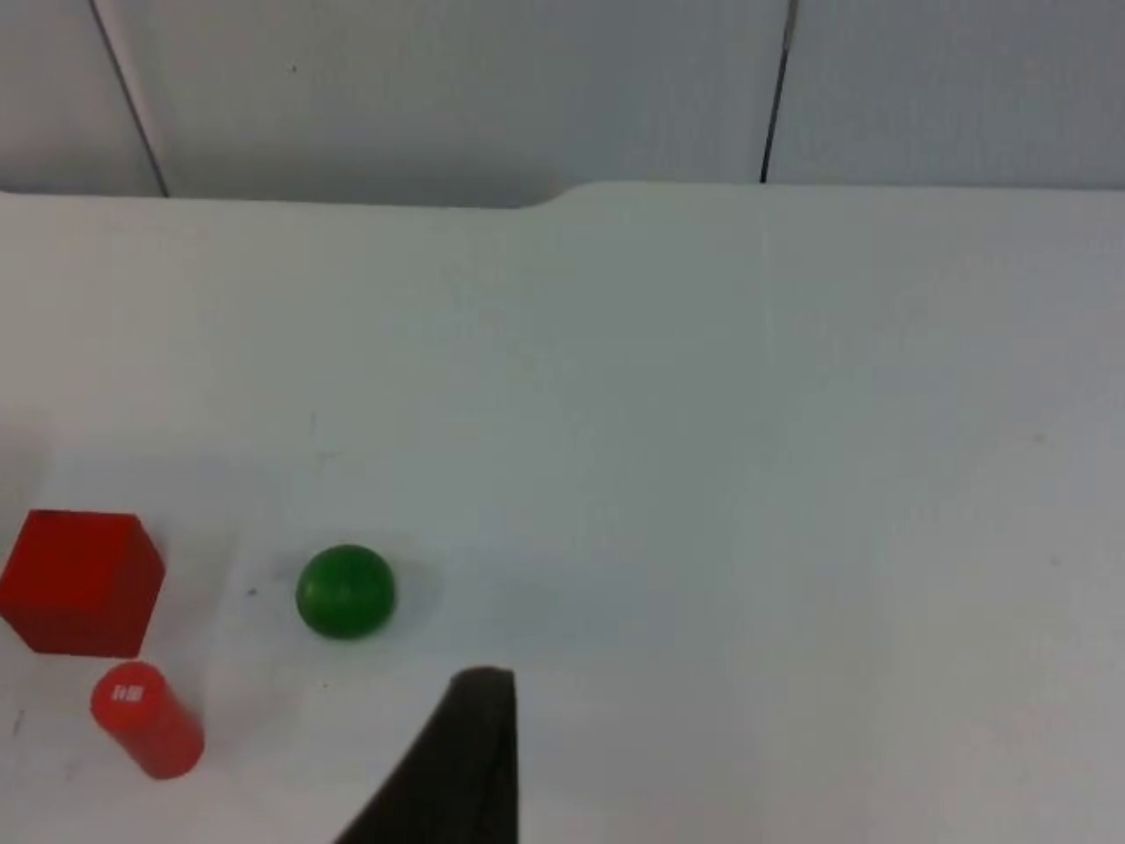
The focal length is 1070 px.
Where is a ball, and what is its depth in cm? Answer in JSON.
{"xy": [345, 589], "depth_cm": 48.0}
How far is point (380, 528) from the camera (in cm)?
54.1
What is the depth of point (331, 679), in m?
0.492
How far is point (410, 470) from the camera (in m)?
0.563
